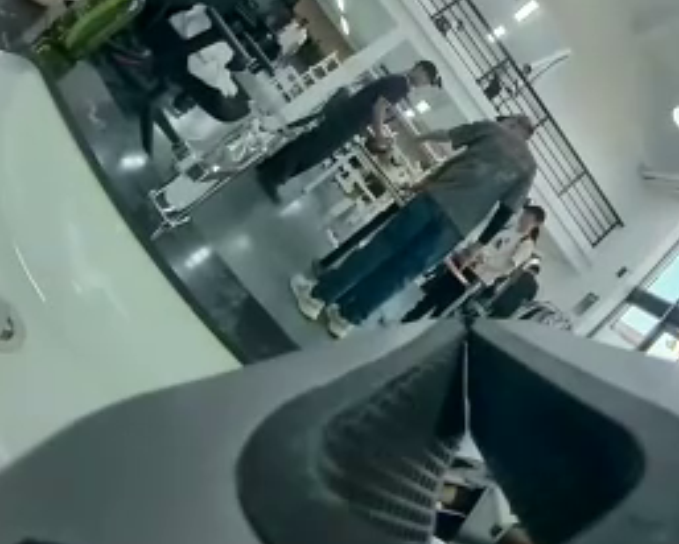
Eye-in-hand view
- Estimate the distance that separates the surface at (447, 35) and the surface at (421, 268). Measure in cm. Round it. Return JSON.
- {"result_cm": 504}
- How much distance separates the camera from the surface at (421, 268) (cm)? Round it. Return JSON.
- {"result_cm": 225}
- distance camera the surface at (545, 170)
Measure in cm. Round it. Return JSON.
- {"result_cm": 580}
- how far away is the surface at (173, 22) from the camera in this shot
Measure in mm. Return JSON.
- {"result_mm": 1421}
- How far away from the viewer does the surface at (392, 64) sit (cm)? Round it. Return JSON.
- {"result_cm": 571}
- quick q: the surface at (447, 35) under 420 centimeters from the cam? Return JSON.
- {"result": false}
